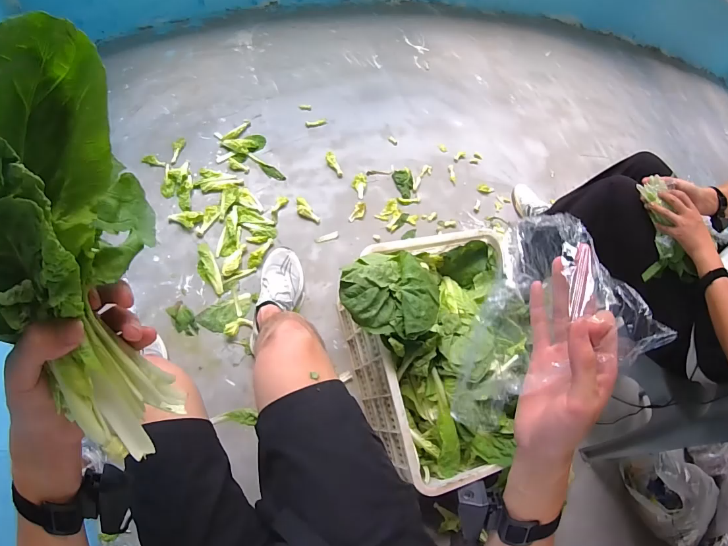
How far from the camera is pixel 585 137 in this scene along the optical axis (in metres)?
1.603

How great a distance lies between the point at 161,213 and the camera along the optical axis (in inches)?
41.33

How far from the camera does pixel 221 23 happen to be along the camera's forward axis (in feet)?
4.408

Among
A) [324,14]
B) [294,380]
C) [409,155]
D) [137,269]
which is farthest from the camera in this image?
[324,14]

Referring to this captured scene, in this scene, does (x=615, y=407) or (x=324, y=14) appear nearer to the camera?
(x=615, y=407)

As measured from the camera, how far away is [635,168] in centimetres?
89.3

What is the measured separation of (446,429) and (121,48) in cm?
168.5

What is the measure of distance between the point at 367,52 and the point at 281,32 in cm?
35.9

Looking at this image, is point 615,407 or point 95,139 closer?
point 95,139

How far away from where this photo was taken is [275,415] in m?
0.467

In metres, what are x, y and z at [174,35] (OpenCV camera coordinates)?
(-0.746, -0.958, 1.288)

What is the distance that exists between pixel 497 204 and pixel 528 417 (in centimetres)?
112.2

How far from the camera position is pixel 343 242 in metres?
1.162

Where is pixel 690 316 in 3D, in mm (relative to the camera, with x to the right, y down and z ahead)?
(715, 89, 667)

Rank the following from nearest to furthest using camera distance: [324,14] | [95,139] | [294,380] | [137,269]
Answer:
1. [95,139]
2. [294,380]
3. [137,269]
4. [324,14]

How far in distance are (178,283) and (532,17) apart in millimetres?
2365

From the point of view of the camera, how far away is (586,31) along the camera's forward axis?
2099mm

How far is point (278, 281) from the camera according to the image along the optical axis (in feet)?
3.233

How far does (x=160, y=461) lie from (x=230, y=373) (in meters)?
0.586

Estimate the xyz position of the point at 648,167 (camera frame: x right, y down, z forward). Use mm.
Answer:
(780, -289, 878)

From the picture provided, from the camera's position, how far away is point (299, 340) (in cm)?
51.0

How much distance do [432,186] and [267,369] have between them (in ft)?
3.184

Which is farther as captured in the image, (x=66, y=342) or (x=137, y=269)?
(x=137, y=269)
